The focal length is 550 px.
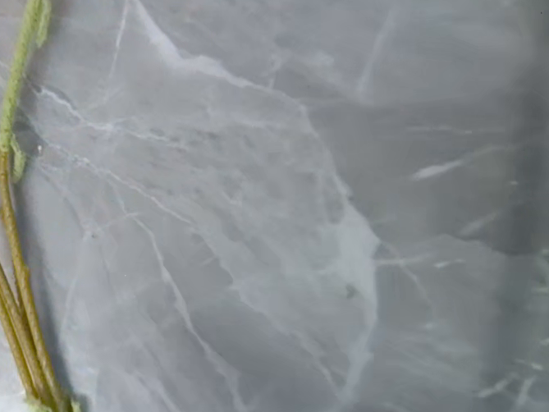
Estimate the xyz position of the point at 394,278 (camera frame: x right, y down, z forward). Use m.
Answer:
(0.027, 0.017, 0.159)

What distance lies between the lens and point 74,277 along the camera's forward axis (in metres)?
0.150

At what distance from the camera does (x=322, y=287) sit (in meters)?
0.157

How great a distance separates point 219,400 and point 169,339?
0.064ft

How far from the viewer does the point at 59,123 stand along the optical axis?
0.509ft

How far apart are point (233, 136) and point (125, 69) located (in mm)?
37

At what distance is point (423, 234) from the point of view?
16.1 cm

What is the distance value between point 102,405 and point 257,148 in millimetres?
79

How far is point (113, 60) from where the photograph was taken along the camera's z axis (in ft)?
0.522

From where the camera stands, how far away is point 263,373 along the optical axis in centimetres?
15.3

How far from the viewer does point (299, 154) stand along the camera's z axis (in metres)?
0.161

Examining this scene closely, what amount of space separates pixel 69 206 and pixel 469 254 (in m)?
0.103

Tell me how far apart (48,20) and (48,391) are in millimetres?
103

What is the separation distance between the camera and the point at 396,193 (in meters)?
0.162

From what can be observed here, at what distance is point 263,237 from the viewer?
157mm

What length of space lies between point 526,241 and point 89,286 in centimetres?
10.8

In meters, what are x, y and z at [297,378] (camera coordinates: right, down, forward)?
(0.004, 0.042, 0.154)

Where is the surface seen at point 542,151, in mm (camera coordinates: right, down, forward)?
(59, -12, 166)
